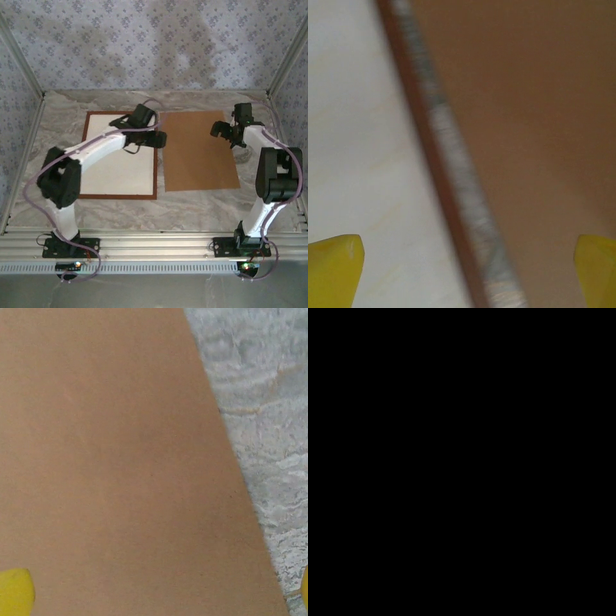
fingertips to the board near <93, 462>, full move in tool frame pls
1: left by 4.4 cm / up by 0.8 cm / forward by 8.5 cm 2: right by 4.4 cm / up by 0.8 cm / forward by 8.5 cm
1
